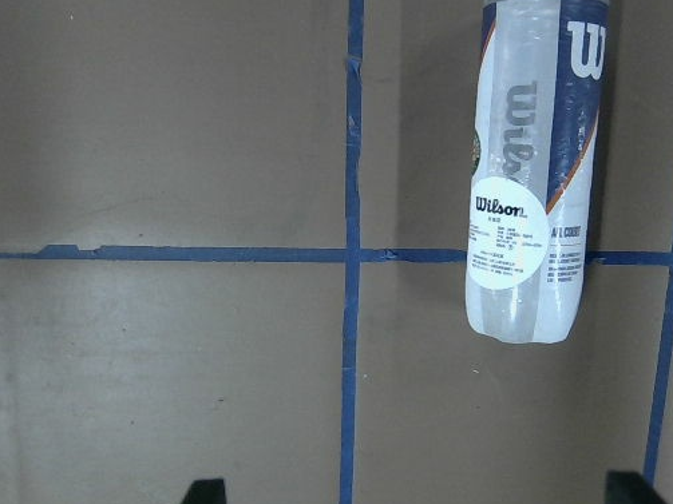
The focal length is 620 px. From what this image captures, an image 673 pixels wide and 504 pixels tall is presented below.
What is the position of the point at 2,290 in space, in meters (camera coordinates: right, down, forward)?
(-0.234, 0.027, 0.445)

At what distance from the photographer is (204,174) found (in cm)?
43.2

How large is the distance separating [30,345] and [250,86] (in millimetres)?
242

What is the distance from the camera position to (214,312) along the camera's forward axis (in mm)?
449

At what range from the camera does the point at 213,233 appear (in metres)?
0.44

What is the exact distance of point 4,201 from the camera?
1.426 feet

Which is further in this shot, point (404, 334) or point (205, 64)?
point (404, 334)

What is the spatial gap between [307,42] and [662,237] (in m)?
0.29

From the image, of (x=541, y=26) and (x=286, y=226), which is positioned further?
(x=286, y=226)

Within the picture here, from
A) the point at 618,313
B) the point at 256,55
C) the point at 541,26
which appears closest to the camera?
the point at 541,26

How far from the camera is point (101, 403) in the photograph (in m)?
0.46

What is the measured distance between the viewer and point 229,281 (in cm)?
44.5

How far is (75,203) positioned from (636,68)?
39.8 centimetres

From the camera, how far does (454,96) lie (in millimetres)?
424

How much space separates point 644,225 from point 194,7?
13.68 inches

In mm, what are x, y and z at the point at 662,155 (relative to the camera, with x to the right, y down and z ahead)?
(233, -69, 431)

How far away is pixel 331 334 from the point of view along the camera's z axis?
0.45m

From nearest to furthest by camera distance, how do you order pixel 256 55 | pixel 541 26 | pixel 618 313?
pixel 541 26 → pixel 256 55 → pixel 618 313

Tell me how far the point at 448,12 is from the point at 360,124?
0.311 ft

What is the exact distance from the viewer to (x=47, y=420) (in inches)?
18.21

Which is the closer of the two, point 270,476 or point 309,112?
point 309,112

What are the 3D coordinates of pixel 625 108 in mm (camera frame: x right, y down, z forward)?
(203, -101, 425)

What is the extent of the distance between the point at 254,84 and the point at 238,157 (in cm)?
5.0
